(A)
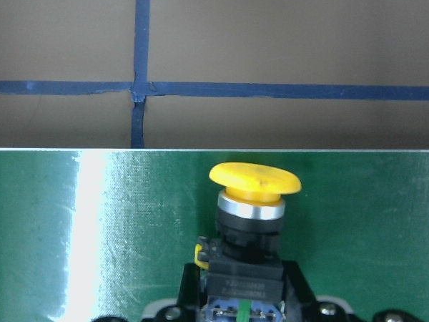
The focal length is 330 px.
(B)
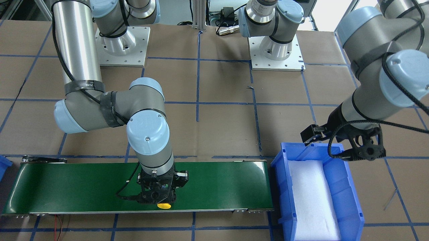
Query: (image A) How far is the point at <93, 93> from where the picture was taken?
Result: 0.239 meters
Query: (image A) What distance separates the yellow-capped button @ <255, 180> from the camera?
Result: 0.147 meters
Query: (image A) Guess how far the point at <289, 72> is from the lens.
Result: 0.236 meters
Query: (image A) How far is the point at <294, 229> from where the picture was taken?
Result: 0.170 meters
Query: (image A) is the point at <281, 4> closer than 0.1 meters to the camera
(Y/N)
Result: N
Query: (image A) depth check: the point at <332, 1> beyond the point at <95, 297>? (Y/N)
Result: Y
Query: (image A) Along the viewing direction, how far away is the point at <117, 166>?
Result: 0.171 meters
